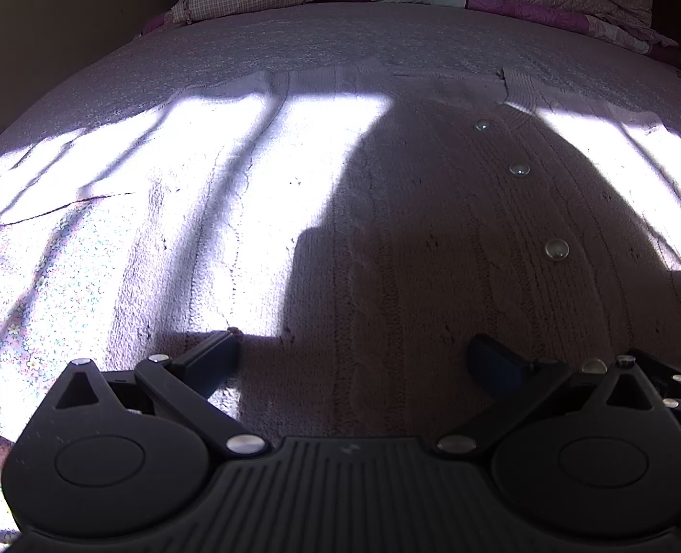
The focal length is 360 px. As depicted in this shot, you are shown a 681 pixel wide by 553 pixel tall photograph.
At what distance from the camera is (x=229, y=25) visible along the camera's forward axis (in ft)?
1.98

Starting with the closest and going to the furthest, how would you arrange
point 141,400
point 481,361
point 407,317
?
point 141,400, point 481,361, point 407,317

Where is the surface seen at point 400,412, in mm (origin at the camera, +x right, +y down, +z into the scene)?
(22, 50, 124)

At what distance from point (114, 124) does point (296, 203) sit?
0.27 meters

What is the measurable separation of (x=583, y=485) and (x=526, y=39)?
749mm

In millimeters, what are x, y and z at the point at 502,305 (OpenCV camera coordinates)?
(72, 14, 148)

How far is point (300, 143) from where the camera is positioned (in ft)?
0.77

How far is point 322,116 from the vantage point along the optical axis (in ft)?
0.85

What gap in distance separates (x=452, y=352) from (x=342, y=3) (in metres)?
0.97

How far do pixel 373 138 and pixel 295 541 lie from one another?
0.24m

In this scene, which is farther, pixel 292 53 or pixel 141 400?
pixel 292 53

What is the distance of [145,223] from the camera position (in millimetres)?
189

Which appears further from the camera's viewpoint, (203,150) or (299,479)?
(203,150)

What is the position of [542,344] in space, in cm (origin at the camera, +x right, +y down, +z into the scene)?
(8.6, 3.0, 13.5)

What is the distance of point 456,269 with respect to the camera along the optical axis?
0.16 metres

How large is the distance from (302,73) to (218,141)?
0.14m

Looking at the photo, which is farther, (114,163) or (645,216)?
(114,163)

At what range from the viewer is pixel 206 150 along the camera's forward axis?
0.24 metres

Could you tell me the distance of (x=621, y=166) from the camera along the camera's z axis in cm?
21.6

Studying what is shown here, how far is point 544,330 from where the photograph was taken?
0.454 ft

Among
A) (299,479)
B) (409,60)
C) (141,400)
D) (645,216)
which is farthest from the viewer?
(409,60)

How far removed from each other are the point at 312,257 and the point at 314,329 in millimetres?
39

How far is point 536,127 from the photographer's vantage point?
249mm
